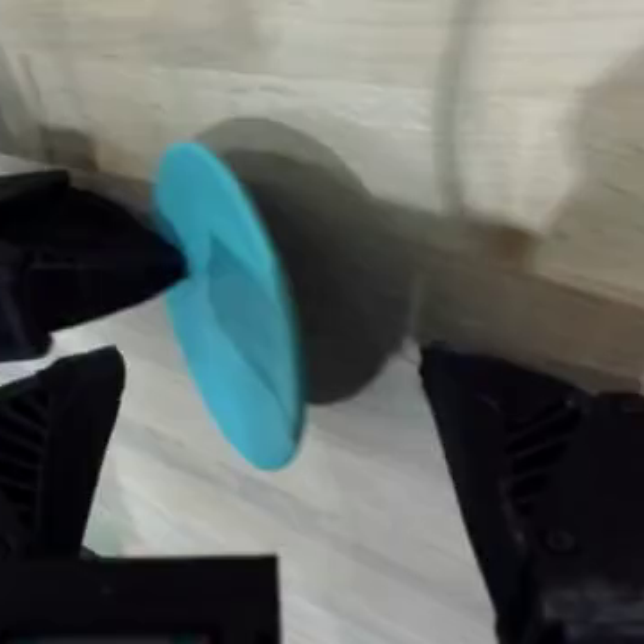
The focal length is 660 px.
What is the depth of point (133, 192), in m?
0.266
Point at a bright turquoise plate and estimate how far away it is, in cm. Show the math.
Position in the image: (229, 305)
Endpoints: (179, 143), (280, 466)
Span in pixels = √((280 − 179)² + (466 − 143)²) = 338 px
Actual span ≈ 11.0 cm
Depth = focal length × actual span ÷ span in pixels = 660 × 11.0 ÷ 338 = 21.5 cm
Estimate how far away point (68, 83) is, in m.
0.259
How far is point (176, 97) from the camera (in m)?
0.231
